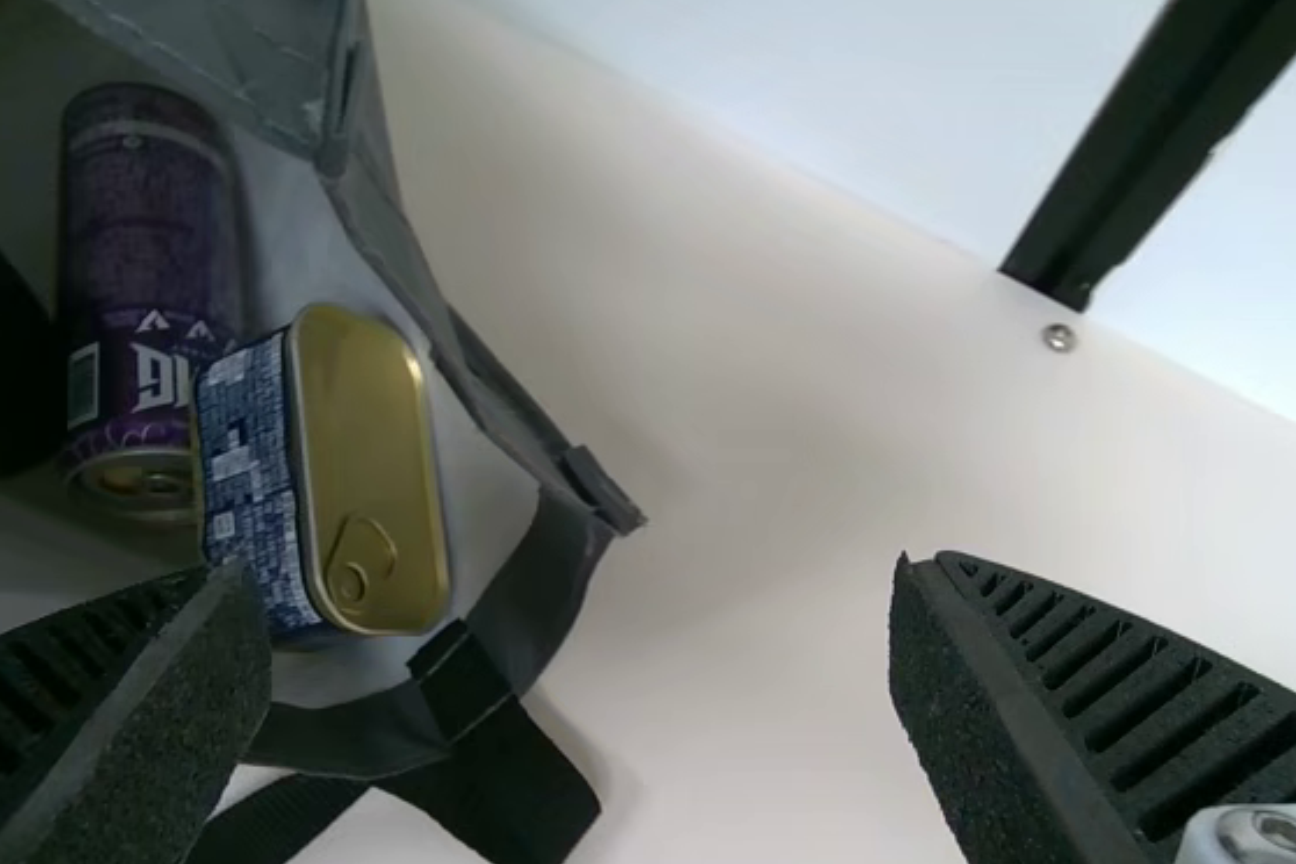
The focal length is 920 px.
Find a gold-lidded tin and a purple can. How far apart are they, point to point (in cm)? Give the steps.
Gold-lidded tin: pixel (379, 470), depth ≈ 28.3 cm
Purple can: pixel (149, 293), depth ≈ 28.9 cm
Offset across the image ≈ 9.5 cm
Depth offset = 28.9 - 28.3 = 0.6 cm
Distance = √(offset across the image² + depth offset²) = √(9.5² + 0.6²) = 9.5 cm
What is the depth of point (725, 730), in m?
0.30
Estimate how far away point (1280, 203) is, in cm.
31.0
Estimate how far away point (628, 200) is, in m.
0.39
